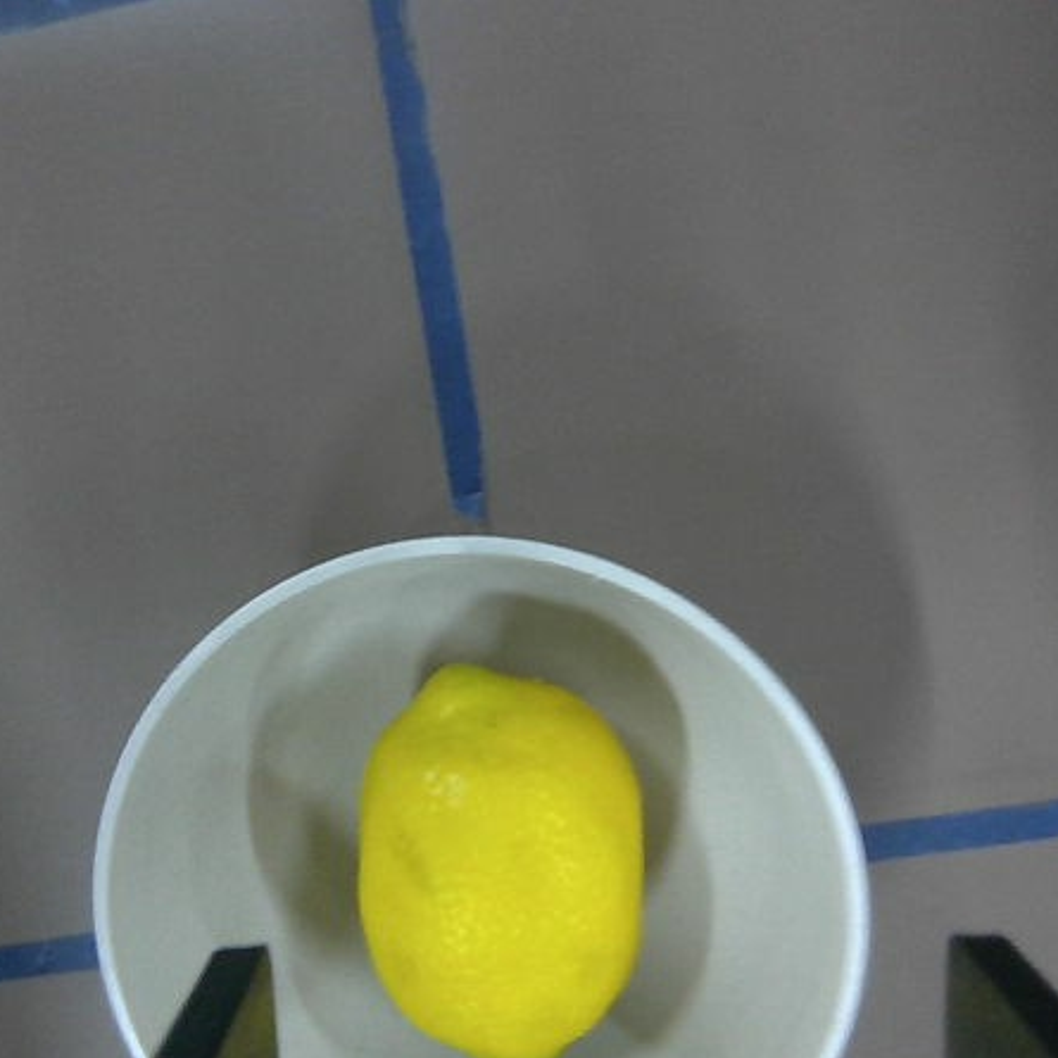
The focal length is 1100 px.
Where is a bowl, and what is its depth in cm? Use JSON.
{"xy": [227, 828], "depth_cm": 24.8}
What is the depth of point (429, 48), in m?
0.252
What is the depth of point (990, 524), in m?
0.257
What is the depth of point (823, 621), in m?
0.264
